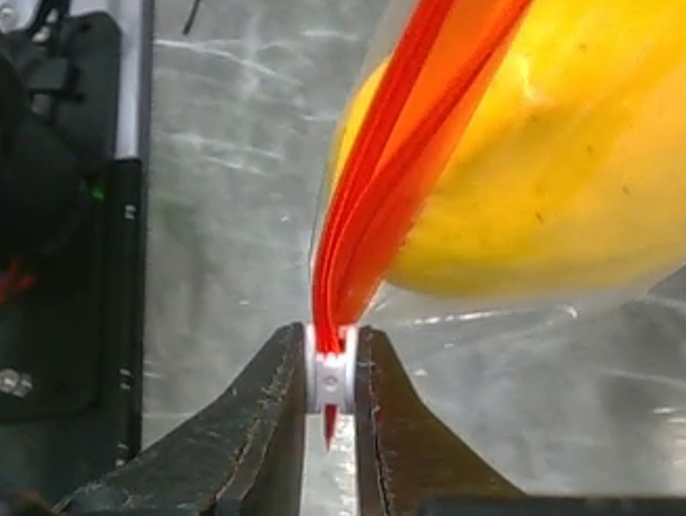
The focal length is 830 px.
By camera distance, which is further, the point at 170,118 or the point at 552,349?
the point at 170,118

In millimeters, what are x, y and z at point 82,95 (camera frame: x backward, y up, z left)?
(-399, 78, 125)

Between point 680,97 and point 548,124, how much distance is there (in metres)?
0.02

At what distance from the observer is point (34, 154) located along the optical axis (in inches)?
12.90

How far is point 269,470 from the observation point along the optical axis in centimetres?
9.0

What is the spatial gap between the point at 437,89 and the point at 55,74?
1.079ft

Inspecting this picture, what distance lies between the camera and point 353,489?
1.028 feet

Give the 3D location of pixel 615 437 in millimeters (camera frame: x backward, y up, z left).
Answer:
(-294, -64, -98)

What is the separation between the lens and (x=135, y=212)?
374 mm

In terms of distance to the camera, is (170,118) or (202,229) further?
(170,118)

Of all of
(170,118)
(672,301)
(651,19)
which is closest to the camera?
(651,19)

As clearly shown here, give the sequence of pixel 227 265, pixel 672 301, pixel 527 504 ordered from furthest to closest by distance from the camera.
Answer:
pixel 227 265
pixel 672 301
pixel 527 504

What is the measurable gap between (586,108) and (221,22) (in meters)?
0.32

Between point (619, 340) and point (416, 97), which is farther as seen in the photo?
point (619, 340)

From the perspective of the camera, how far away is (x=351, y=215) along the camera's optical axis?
131 millimetres

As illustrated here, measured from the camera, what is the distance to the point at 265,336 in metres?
0.34

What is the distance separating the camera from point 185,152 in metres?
0.39

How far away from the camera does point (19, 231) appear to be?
1.120 feet

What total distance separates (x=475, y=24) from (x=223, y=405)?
6.1 centimetres

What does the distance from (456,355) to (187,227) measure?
0.441 ft

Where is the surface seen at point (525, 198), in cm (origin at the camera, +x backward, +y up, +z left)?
(-12.5, 0.9, -2.8)

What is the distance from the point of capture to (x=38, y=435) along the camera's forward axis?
34.9cm

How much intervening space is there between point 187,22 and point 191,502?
36.7 centimetres
